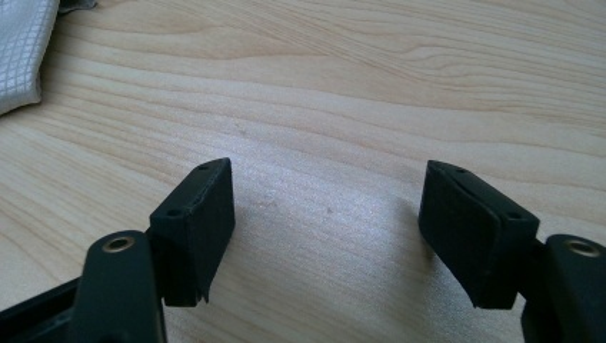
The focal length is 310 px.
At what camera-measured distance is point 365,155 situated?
0.388 ft

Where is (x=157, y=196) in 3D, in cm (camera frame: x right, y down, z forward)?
(-5.1, 0.9, 10.9)

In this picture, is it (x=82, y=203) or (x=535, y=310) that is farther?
(x=82, y=203)

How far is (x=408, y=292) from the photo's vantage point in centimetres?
9.5

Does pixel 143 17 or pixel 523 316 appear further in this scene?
pixel 143 17

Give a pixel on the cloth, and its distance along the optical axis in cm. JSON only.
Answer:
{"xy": [22, 49], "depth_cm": 13.0}

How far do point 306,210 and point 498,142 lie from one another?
8.1cm

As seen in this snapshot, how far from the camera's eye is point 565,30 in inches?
6.10

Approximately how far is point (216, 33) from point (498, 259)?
148 millimetres

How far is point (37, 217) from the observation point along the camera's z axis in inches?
4.14

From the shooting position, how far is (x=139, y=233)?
0.062 metres

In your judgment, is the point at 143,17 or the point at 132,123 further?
the point at 143,17

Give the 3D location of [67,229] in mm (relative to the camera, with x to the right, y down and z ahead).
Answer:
(-79, 20, 103)

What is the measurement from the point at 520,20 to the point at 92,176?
0.210m

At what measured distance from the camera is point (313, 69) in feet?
0.459

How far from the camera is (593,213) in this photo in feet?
0.353

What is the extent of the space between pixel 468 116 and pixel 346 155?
5.5 cm

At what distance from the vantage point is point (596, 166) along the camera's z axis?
0.117m
